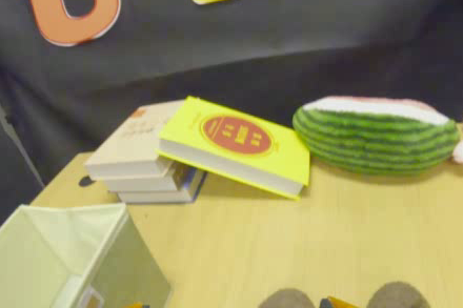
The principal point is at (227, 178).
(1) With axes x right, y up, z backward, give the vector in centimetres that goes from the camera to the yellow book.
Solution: (1.0, 7.3, -60.7)
